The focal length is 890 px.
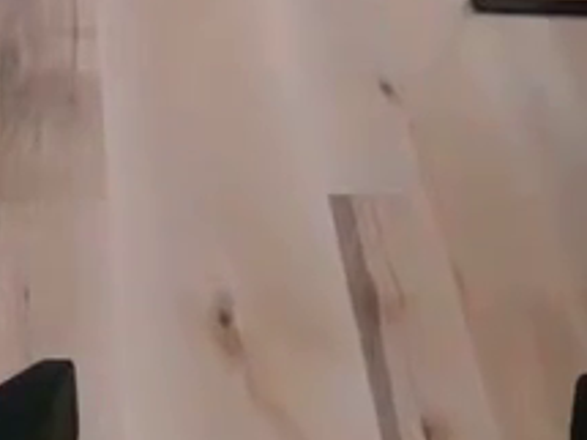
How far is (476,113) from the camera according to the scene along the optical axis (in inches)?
16.36

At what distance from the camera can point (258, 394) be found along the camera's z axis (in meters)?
0.318

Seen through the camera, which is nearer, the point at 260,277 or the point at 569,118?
the point at 260,277

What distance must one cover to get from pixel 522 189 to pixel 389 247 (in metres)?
0.072

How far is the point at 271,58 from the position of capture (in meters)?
0.412

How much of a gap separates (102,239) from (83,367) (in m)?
0.055

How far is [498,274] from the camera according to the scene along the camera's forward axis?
0.366 metres

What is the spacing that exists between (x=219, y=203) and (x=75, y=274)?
0.066 m

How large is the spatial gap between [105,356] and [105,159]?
8.9cm

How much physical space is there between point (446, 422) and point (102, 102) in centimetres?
19.4

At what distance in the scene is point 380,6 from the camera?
0.444 meters

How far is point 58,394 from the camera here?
0.094m

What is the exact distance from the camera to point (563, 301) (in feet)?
1.197

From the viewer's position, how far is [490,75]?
43.1 cm

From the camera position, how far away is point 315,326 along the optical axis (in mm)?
338

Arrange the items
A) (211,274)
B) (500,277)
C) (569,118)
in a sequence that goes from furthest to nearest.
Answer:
(569,118)
(500,277)
(211,274)

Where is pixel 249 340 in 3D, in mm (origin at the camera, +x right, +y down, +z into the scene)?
(-17, 45, 330)

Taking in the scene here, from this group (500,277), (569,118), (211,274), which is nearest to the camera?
(211,274)

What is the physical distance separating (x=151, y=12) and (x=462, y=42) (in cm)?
15.1

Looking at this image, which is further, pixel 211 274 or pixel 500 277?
pixel 500 277

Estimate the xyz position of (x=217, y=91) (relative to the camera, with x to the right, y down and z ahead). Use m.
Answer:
(-0.034, -0.057, 0.395)

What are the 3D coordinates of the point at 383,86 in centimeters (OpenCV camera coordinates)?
(4.1, -6.1, 41.4)
